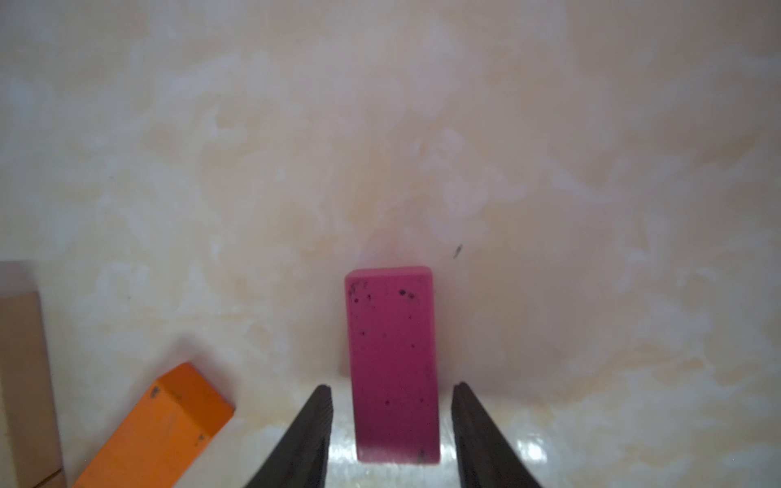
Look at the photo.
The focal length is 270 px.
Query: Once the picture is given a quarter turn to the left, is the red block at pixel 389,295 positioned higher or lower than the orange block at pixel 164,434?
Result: Higher.
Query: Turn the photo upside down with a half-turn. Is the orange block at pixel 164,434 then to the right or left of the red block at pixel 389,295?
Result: Right.
